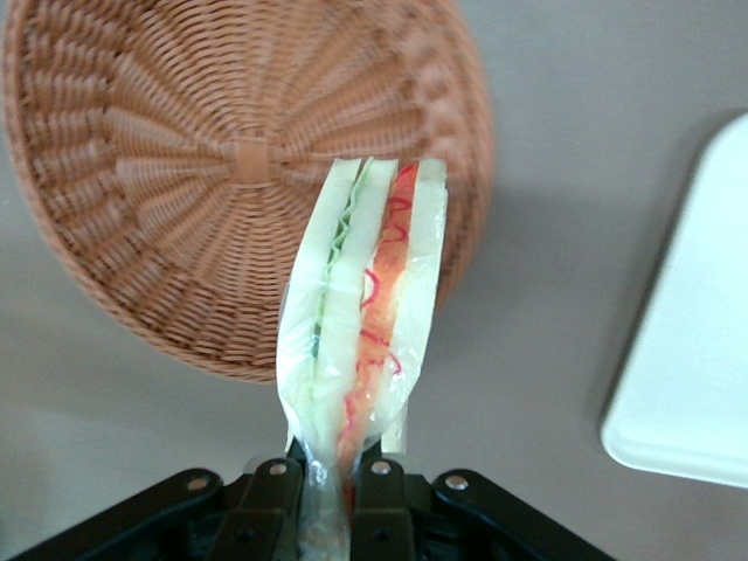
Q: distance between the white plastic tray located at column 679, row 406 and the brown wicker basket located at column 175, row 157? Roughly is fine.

0.41 m

